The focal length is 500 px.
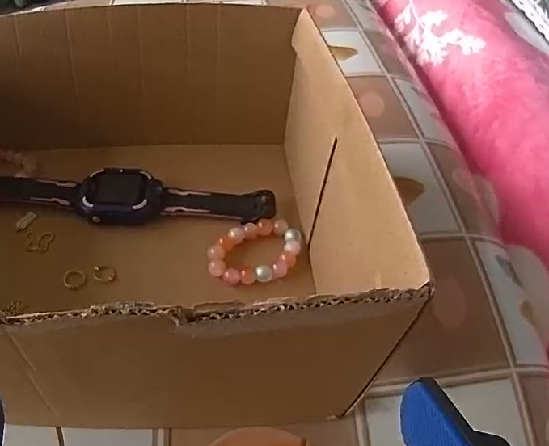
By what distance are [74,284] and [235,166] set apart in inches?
5.74

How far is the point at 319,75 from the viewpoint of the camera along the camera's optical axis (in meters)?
0.292

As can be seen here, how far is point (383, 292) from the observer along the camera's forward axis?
15.6cm

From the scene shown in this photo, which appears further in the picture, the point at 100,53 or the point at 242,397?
the point at 100,53

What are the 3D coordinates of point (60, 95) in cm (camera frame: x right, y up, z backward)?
(-14.6, 9.1, -32.1)

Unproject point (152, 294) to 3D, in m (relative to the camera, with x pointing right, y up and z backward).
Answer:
(-0.069, -0.040, -0.279)

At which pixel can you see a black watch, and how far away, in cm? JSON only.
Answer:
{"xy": [122, 198], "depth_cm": 30.7}

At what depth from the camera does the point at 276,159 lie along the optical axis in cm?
37.6

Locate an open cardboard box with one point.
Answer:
(110,359)

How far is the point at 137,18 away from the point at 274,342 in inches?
9.31

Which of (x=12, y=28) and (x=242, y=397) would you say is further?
(x=12, y=28)

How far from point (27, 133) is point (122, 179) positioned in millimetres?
90

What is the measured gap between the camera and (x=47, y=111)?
0.325 m

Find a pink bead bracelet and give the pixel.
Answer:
(255, 250)

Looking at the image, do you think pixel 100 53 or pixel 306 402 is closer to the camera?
pixel 306 402

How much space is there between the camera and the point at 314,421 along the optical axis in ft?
0.767

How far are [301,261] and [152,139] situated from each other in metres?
0.148

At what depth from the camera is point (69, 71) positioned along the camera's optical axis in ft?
1.020

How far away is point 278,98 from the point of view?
36.7cm

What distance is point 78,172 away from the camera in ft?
1.107
